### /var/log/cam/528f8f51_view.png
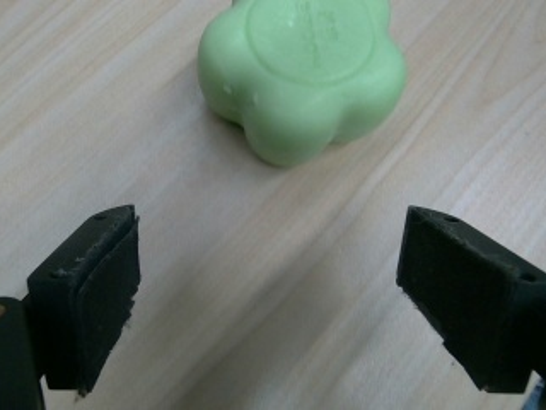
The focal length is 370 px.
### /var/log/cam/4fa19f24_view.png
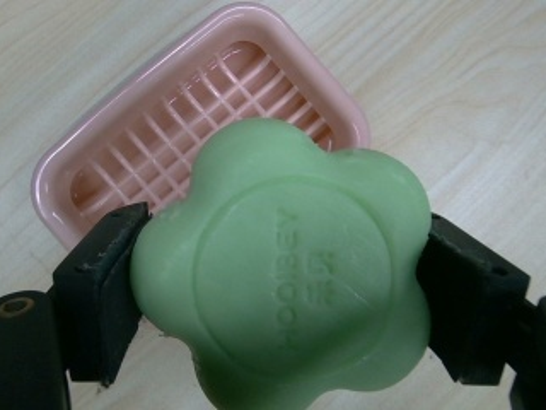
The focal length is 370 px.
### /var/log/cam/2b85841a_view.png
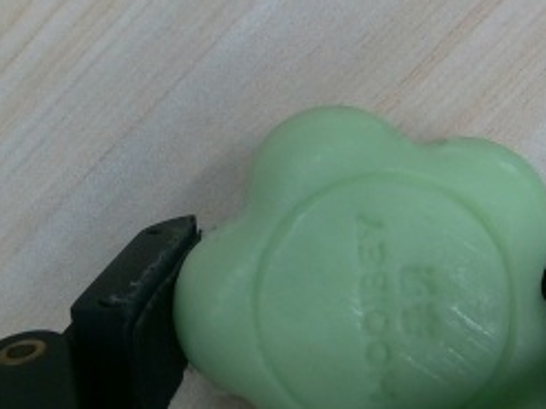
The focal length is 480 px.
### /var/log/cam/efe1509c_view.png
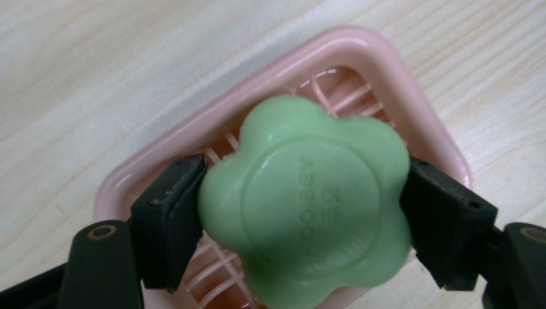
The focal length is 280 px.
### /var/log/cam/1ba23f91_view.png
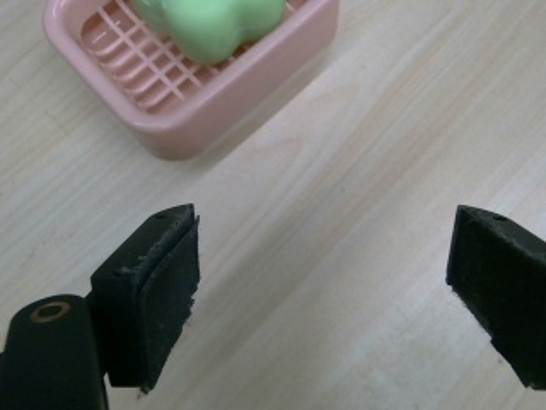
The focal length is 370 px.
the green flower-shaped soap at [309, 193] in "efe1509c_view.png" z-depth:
2.8in
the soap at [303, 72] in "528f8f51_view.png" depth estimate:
4.2in
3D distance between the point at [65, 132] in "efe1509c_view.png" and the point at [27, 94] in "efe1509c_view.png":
0.9in
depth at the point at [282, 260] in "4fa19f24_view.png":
2.8in
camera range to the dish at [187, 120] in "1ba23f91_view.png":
6.0in
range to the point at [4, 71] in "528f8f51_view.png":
5.2in
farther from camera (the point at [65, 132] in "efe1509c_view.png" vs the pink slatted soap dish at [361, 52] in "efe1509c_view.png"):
the point at [65, 132] in "efe1509c_view.png"
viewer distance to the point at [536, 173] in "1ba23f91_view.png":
7.0in
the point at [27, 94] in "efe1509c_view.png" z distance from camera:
4.9in
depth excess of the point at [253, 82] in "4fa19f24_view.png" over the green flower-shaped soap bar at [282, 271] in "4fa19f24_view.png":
3.7in
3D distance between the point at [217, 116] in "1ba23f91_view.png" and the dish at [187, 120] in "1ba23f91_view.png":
0.7in
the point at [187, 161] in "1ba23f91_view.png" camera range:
7.1in
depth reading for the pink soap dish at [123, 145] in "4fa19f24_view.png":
5.9in
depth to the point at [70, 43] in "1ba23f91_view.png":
6.2in
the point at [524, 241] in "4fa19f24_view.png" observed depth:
7.6in
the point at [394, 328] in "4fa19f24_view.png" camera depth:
3.1in
